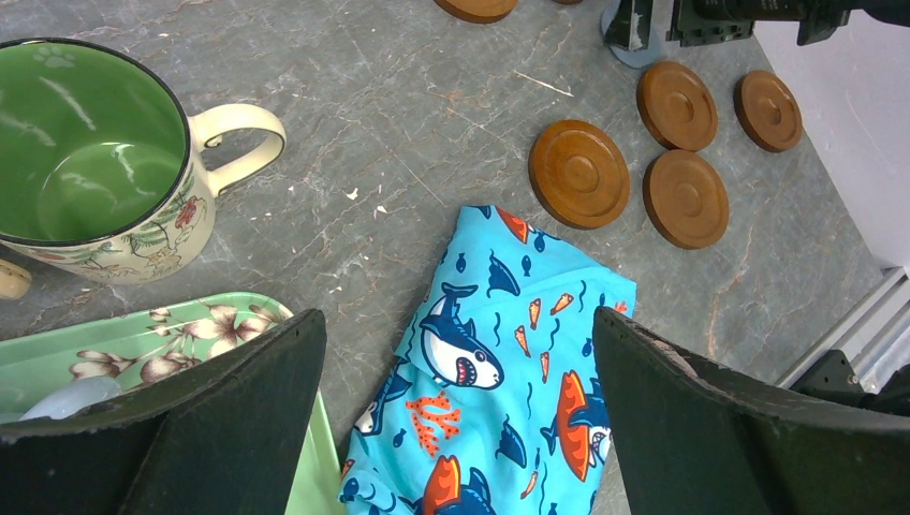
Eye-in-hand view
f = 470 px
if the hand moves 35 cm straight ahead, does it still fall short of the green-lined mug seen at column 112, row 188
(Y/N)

N

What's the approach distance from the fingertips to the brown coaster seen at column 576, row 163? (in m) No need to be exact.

0.27 m

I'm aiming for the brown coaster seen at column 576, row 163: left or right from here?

right

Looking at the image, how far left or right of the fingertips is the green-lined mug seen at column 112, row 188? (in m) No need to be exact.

left 0.23 m

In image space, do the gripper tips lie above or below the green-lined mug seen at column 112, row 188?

below

